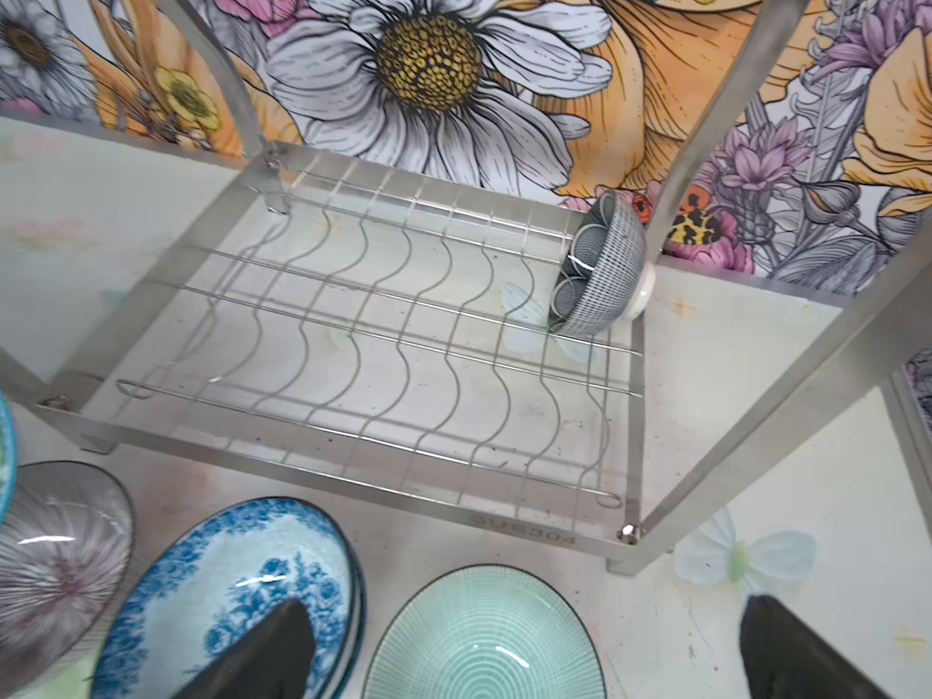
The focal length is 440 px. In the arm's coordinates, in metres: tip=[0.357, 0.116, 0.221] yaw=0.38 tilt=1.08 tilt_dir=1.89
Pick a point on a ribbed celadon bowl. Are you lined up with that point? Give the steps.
Ribbed celadon bowl: pixel (484, 665)
Going straight down, the gripper lands at: (484, 670)
Offset right in the picture ~ -0.001 m
Offset up in the picture ~ 0.001 m
Picture right, in the arm's axes = (cos(yaw), sin(yaw)) = (cos(0.38), sin(0.38)) = (0.929, 0.371)
Picture up, in the arm's axes = (-sin(yaw), cos(yaw)) = (-0.371, 0.929)
Move = offset right * picture right + offset up * picture up = -0.001 * (0.929, 0.371) + 0.001 * (-0.371, 0.929) = (-0.001, 0.001) m
Goal = tip + move = (0.357, 0.116) + (-0.001, 0.001) = (0.356, 0.117) m
Length of the move = sqrt((-0.001)**2 + 0.001**2) = 0.001 m
Lined up (within 0.02 m)? 0.001 < 0.02, so yes
